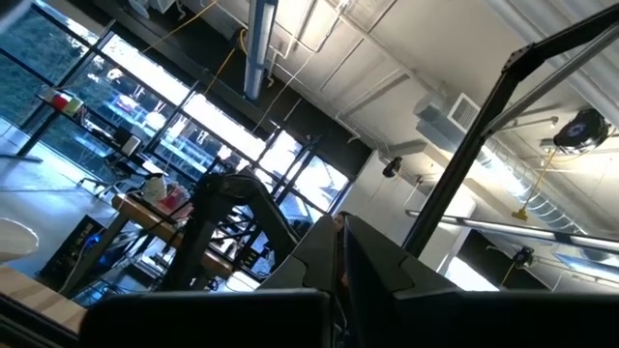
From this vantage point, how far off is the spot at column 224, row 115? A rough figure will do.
Somewhere near 459 centimeters.
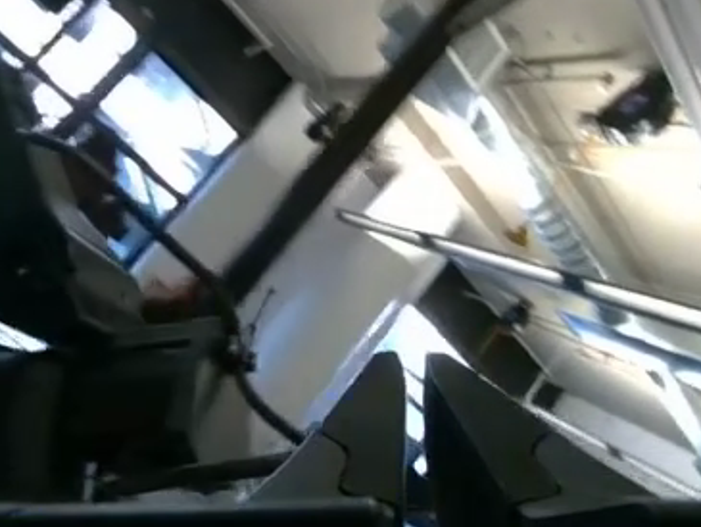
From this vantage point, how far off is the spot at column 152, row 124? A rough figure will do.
Somewhere near 479 centimeters.
